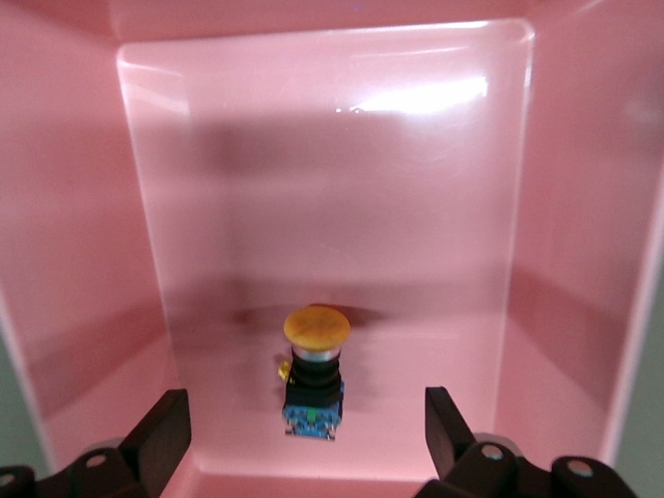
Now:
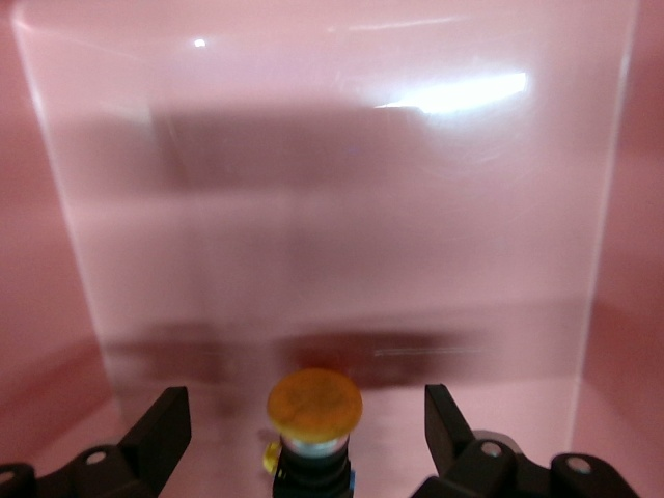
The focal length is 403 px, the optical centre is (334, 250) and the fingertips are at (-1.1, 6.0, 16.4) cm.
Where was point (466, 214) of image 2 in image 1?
[423, 197]
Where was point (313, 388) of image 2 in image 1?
[316, 316]
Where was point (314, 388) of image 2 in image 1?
[317, 316]
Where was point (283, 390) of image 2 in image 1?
[294, 317]
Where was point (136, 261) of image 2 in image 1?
[190, 228]
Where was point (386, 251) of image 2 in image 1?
[370, 223]
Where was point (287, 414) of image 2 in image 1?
[297, 331]
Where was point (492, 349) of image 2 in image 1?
[443, 296]
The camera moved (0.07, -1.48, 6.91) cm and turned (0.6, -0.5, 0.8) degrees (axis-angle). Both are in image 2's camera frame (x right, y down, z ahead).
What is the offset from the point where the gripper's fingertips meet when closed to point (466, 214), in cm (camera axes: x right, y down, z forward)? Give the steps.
Same point in image 1: (423, 197)
Lens distortion: small
Corrected for the turn = (423, 197) rotated by (-0.6, 0.5, -0.8) degrees = (426, 200)
Parallax in x = 426 - 466 = -40 px
Pixels from centre = 426 - 334 = 92 px
Depth = (focal length × move right - pixels from centre × move ahead) / parallax = (403 × 0.07 - 92 × 6.91) / (-40) = (28.21 - 635.72) / (-40) = -607.51 / (-40) = 15.2 cm
Right of the camera = (x - centre x) × depth / focal length = (466 - 334) × 15.2 / 403 = 5.0 cm
Down from the camera = (y - centre y) × depth / focal length = (214 - 250) × 15.2 / 403 = -1.4 cm
Offset = (right, down, depth) - fingertips = (5.0, -1.4, 15.2) - (-1.1, 6.0, 16.4) = (6.1, -7.4, -1.2) cm
Between the fingers? no
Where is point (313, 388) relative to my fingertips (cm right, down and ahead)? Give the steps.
Same point in image 1: (316, 316)
Lens distortion: small
Corrected for the turn = (316, 316) rotated by (-0.6, 0.5, -0.8) degrees = (320, 321)
Parallax in y = 321 - 388 = -67 px
Pixels from centre = 321 - 250 = 71 px
Depth = (focal length × move down - pixels from centre × move ahead) / parallax = (403 × (-1.48) - 71 × 6.91) / (-67) = (-596.44 - 490.61) / (-67) = -1087.05 / (-67) = 16.2 cm
Right of the camera = (x - centre x) × depth / focal length = (313 - 334) × 16.2 / 403 = -0.8 cm
Down from the camera = (y - centre y) × depth / focal length = (388 - 250) × 16.2 / 403 = 5.5 cm
Offset = (right, down, depth) - fingertips = (-0.8, 5.5, 16.2) - (-1.1, 6.0, 16.4) = (0.3, -0.5, -0.2) cm
Between the fingers? yes
